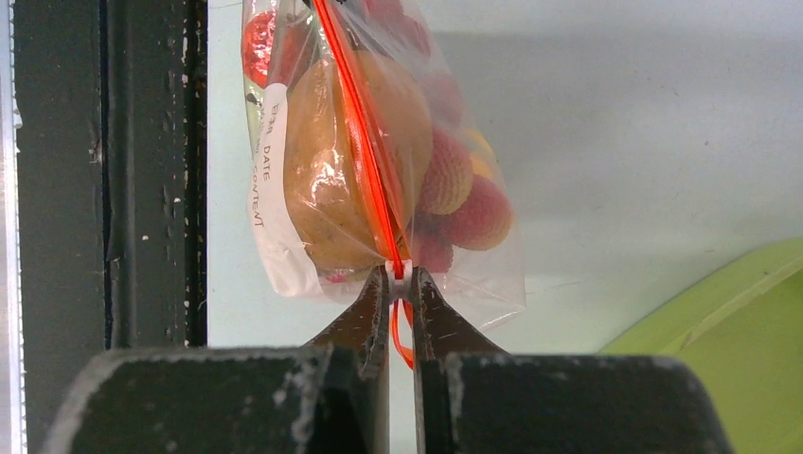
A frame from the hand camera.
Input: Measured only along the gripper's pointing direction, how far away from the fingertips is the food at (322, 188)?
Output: 1.6 centimeters
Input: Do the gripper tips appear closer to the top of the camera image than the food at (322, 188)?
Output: no
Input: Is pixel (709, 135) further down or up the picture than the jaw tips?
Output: up
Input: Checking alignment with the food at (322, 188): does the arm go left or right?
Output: left
